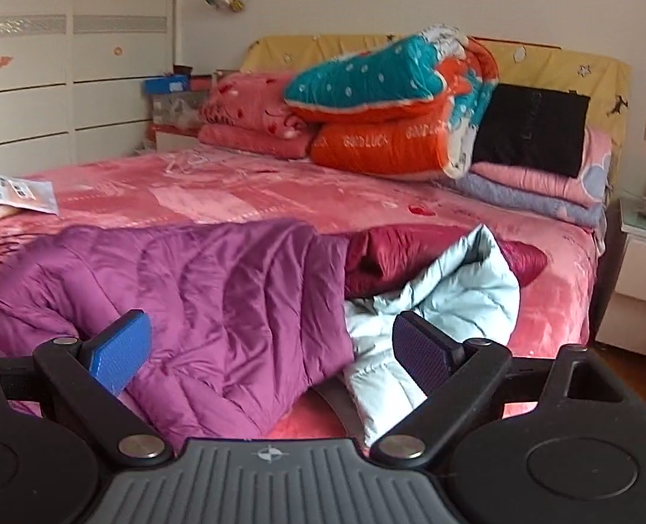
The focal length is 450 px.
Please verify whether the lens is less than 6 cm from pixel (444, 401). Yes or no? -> no
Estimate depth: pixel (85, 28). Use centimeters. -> about 205.4 cm
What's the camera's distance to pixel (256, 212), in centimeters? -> about 105.1 cm
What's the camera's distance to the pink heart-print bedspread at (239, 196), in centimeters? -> about 117.1 cm
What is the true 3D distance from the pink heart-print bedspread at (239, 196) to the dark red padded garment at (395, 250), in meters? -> about 0.724 m
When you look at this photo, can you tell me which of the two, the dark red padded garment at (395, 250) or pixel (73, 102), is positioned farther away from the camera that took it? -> pixel (73, 102)
